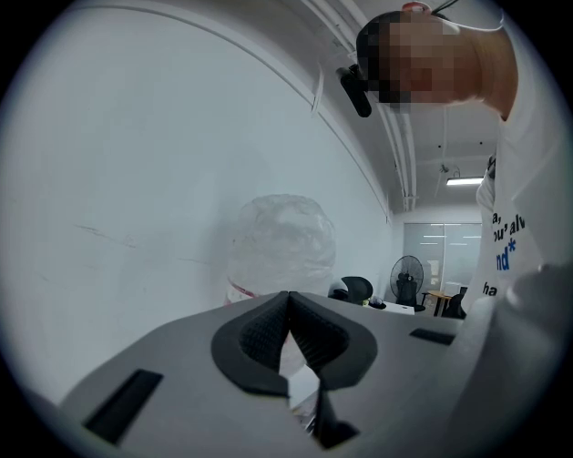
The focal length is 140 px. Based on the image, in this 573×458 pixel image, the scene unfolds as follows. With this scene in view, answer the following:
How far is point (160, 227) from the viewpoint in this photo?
26.2 centimetres

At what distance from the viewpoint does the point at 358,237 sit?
43.23 inches

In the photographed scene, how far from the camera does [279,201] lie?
0.238 metres

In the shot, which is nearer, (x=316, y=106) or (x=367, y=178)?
(x=316, y=106)

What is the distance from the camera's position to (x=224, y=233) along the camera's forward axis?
372 millimetres

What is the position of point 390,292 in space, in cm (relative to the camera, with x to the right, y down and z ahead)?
(252.5, 157.3, 271.9)

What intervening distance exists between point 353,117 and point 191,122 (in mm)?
1646

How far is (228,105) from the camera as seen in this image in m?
0.348

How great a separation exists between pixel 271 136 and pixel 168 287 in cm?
60.4

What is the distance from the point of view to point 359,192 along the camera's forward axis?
3.702 ft

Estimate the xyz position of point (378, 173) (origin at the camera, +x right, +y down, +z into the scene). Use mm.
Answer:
(1433, -860, 1812)

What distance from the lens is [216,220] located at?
0.356 meters

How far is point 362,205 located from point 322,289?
116.8 cm

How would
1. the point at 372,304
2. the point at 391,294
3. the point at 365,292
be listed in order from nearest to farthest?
the point at 365,292 → the point at 372,304 → the point at 391,294

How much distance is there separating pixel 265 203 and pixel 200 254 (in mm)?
240

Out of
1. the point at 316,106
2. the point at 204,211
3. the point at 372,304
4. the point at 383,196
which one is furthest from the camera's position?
the point at 383,196

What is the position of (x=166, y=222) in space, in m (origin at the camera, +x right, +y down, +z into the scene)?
(-0.292, -0.014, 0.271)

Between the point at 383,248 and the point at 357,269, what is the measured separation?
1351mm

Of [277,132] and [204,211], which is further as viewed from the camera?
[277,132]

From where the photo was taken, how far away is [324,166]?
72.7 cm

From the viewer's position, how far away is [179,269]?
0.949 ft

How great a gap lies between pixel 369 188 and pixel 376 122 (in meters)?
1.066

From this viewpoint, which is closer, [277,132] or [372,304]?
[277,132]
